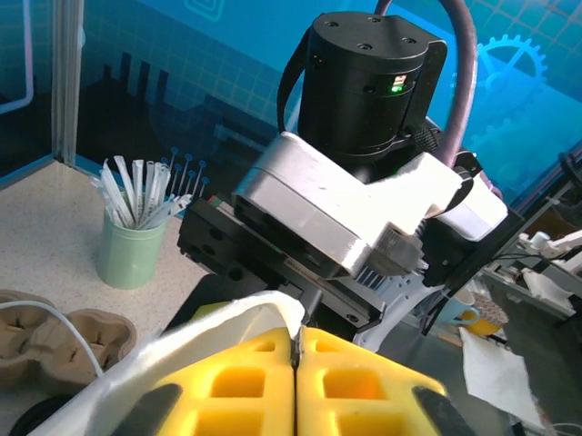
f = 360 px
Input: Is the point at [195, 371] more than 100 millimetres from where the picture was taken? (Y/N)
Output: N
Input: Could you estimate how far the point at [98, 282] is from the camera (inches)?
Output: Around 25.8 inches.
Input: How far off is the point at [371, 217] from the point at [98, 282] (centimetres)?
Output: Straight line: 68.6 centimetres.
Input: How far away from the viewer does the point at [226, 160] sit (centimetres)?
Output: Looks like 83.2 centimetres.
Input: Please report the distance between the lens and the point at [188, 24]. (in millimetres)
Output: I'd say 690 millimetres.
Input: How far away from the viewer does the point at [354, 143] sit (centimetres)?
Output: Maybe 18.3 centimetres.
